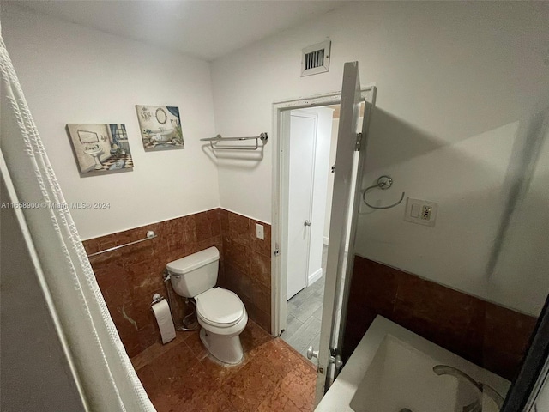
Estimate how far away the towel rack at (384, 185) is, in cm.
101.8
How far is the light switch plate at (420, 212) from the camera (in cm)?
95.8
